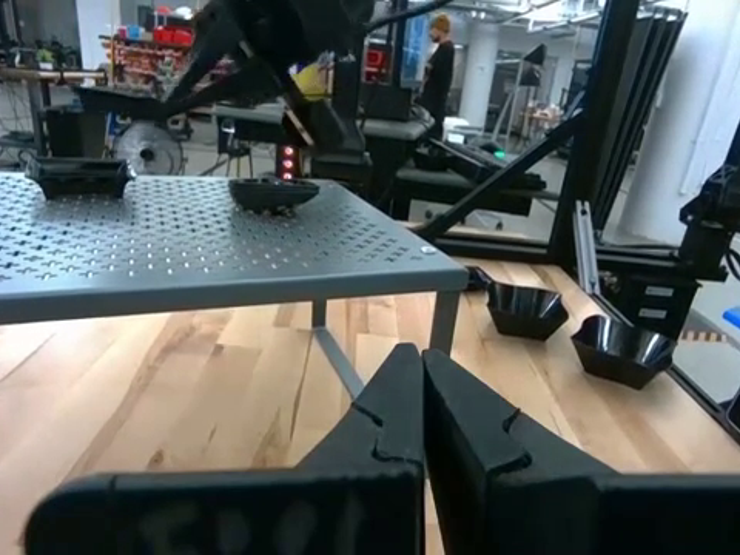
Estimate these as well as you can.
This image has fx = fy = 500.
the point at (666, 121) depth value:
3252 mm
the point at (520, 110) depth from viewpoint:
3468 mm
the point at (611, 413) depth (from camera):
426 mm
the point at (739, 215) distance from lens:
697 mm
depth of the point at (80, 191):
339 mm
